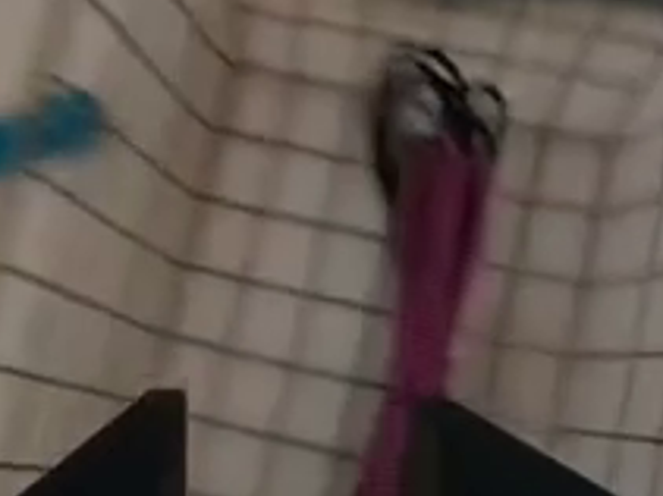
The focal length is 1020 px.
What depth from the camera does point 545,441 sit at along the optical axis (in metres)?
0.393

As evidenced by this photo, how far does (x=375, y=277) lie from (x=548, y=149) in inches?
3.39

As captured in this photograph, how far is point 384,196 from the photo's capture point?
40.9cm

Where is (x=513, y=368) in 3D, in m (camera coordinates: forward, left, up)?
(0.398, -0.069, -0.046)

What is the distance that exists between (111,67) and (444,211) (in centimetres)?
15.3

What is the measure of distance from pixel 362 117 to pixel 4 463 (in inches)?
7.83

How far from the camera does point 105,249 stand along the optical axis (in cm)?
40.5

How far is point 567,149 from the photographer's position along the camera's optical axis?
41.6 cm

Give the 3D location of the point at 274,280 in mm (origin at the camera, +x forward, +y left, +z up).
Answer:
(404, 23, -13)

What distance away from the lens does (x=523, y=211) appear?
16.17 inches

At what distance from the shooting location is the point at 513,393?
1.300 feet

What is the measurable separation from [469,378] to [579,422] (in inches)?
1.71

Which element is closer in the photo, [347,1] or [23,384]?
[23,384]

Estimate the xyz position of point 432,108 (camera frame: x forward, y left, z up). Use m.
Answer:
(0.406, -0.038, 0.054)

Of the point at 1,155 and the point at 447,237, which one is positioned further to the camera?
the point at 1,155

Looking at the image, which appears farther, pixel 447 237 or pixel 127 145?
pixel 127 145

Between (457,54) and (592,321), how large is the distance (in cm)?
11.9

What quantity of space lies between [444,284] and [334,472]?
0.279 ft

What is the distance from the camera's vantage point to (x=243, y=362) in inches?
15.67

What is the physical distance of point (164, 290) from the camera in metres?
0.403

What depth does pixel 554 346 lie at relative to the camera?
399 mm
